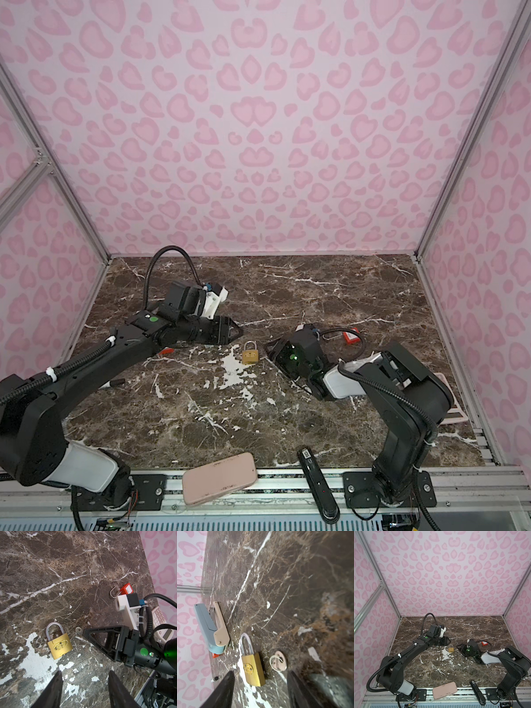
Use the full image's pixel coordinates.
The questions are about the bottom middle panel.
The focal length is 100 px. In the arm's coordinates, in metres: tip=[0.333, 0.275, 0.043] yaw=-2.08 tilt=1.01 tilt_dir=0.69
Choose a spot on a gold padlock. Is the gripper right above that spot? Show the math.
Gold padlock: pixel (252, 667)
Where the gripper would land: (281, 665)
Error right in the picture ~ -0.037 m
Error up in the picture ~ -0.017 m
Picture right, in the arm's axes = (cos(yaw), sin(yaw)) = (cos(-2.08), sin(-2.08)) = (-0.487, -0.873)
Picture up, in the arm's axes = (-sin(yaw), cos(yaw)) = (0.873, -0.487)
Move = error right * picture right + error up * picture up = -0.037 * (-0.487, -0.873) + (-0.017) * (0.873, -0.487) = (0.003, 0.041) m
Goal = tip + move = (0.333, 0.275) + (0.003, 0.041) = (0.336, 0.316) m
Distance to move = sqrt(0.003**2 + 0.041**2) = 0.041 m
Lined up (within 0.02 m)? 0.041 >= 0.02, so no
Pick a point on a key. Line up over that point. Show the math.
Key: pixel (279, 662)
Where the gripper would land: (281, 665)
Error right in the picture ~ -0.003 m
Error up in the picture ~ 0.001 m
Picture right, in the arm's axes = (cos(yaw), sin(yaw)) = (cos(-2.08), sin(-2.08)) = (-0.487, -0.873)
Picture up, in the arm's axes = (-sin(yaw), cos(yaw)) = (0.873, -0.487)
Move = error right * picture right + error up * picture up = -0.003 * (-0.487, -0.873) + 0.001 * (0.873, -0.487) = (0.002, 0.002) m
Goal = tip + move = (0.333, 0.275) + (0.002, 0.002) = (0.335, 0.277) m
Distance to move = sqrt(0.002**2 + 0.002**2) = 0.003 m
Lined up before the move (within 0.02 m)? 0.003 < 0.02, so yes
